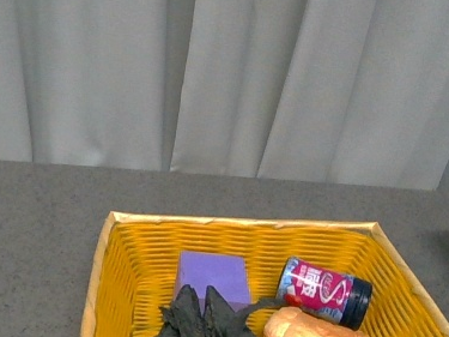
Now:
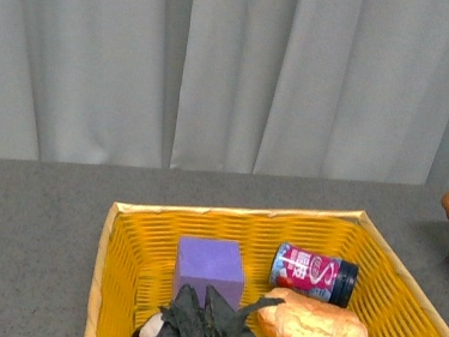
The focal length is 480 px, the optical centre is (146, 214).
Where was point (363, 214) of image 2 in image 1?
[376, 225]
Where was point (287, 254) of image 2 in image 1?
[296, 270]
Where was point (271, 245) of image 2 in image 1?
[278, 258]
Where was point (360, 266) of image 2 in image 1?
[374, 284]
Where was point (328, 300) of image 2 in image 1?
[340, 321]
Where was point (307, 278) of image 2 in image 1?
[317, 297]
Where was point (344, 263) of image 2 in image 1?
[357, 281]
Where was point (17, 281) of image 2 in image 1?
[6, 295]
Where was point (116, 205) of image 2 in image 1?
[113, 215]
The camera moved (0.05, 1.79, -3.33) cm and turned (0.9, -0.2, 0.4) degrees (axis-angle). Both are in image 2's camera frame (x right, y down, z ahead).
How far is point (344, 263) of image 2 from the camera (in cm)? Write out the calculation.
Same point in image 1: (357, 281)
Lens distortion: small
Without the rotation = (357, 281) rotated by (-0.9, 0.2, -0.4) degrees = (360, 287)
Parallax in y = 287 - 263 = 24 px
Pixels from centre = 287 - 214 = 73 px
Depth = (focal length * move down - pixels from centre * move ahead) / parallax = (480 * 1.79 - 73 * (-3.33)) / 24 = (859.2 - (-243.09)) / 24 = 1102.29 / 24 = 45.9 cm
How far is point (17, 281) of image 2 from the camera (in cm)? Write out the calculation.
Same point in image 1: (6, 295)
Lens distortion: small
Without the rotation = (6, 295) rotated by (-0.9, 0.2, -0.4) degrees = (8, 304)
Parallax in y = 304 - 281 = 23 px
Pixels from centre = 304 - 214 = 90 px
Depth = (focal length * move down - pixels from centre * move ahead) / parallax = (480 * 1.79 - 90 * (-3.33)) / 23 = (859.2 - (-299.7)) / 23 = 1158.9 / 23 = 50.4 cm
